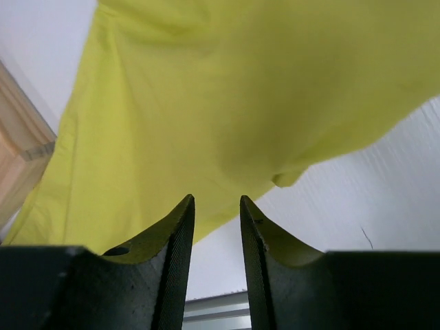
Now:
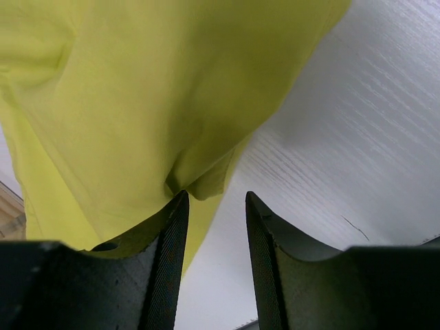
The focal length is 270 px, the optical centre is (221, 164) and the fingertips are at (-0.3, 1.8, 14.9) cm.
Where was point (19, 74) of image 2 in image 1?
[127, 24]
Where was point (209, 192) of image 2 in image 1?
[286, 182]
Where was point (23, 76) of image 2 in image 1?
[131, 28]
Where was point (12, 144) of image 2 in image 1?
[84, 79]
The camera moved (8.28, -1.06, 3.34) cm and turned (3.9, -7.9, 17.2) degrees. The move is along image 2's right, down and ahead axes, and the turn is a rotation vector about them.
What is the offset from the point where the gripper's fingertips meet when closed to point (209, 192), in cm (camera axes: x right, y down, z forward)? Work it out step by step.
Same point in image 1: (286, 182)
Lens distortion: small
With the camera's turn undone = (286, 182) rotated by (-3.9, 7.9, -17.2) degrees = (332, 175)
Parallax in x = 332 - 209 = 123 px
Pixels from centre = 332 - 221 = 111 px
Depth = (focal length * move right - pixels from centre * move ahead) / parallax = (270 * 8.28 - 111 * 3.34) / 123 = (2235.6 - 370.74) / 123 = 1864.86 / 123 = 15.2 cm
Right of the camera = (x - centre x) * depth / focal length = (209 - 221) * 15.2 / 270 = -0.7 cm
Down from the camera = (y - centre y) * depth / focal length = (192 - 164) * 15.2 / 270 = 1.6 cm
From the fingertips = (right, down, depth) - fingertips = (-0.7, 1.6, 15.2) - (-0.3, 1.8, 14.9) = (-0.4, -0.2, 0.3) cm
Between the fingers? yes
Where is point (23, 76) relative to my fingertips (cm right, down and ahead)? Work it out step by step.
Same point in image 1: (131, 28)
Lens distortion: small
With the camera's turn undone = (131, 28) rotated by (-3.9, 7.9, -17.2) degrees = (142, 80)
Parallax in x = 142 - 23 = 119 px
Pixels from centre = 142 - 221 = -79 px
Depth = (focal length * move right - pixels from centre * move ahead) / parallax = (270 * 8.28 - (-79) * 3.34) / 119 = (2235.6 - (-263.86)) / 119 = 2499.46 / 119 = 21.0 cm
Right of the camera: about -15.6 cm
Down from the camera: about -6.9 cm
From the fingertips = (right, down, depth) - fingertips = (-15.6, -6.9, 21.0) - (-0.3, 1.8, 14.9) = (-15.3, -8.7, 6.1) cm
Between the fingers? no
